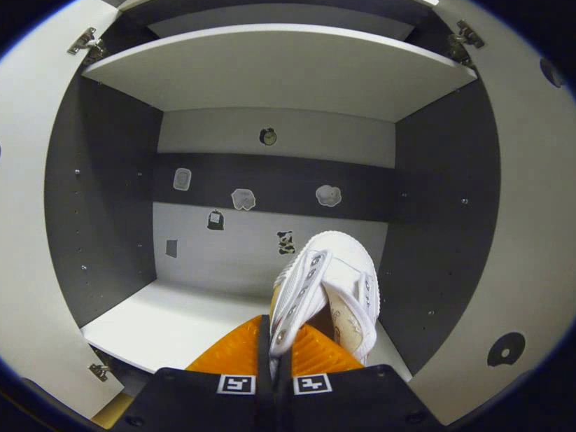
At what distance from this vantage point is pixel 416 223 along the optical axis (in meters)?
0.305

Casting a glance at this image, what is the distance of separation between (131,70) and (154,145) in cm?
22.6

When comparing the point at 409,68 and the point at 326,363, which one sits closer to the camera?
the point at 326,363

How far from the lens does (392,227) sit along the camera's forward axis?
1.280 ft

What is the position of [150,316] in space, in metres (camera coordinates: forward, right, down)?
(0.300, -0.238, 0.202)

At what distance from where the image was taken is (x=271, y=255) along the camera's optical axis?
1.404 ft

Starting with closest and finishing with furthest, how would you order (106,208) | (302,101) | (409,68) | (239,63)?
1. (409,68)
2. (239,63)
3. (106,208)
4. (302,101)

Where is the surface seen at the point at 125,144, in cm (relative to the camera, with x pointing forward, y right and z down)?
(30.0, -28.6, -14.5)

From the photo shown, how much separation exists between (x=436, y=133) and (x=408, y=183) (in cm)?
11.7

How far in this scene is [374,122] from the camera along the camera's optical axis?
38.3 cm

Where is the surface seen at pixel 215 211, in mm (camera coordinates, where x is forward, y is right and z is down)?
(419, -141, -9)

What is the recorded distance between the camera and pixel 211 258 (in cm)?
43.4

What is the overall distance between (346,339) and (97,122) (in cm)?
41.6

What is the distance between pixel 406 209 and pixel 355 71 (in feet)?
0.847

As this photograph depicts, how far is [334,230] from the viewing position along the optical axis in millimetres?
415

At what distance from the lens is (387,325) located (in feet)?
1.059

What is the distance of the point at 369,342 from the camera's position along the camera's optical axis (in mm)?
106

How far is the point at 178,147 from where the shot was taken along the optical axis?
40.2 centimetres

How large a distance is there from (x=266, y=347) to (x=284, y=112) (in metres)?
0.421

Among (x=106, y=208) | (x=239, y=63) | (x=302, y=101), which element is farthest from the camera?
(x=302, y=101)

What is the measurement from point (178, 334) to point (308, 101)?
0.495 m

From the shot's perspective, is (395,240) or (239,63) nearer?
(239,63)

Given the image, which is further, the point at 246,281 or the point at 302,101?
the point at 246,281
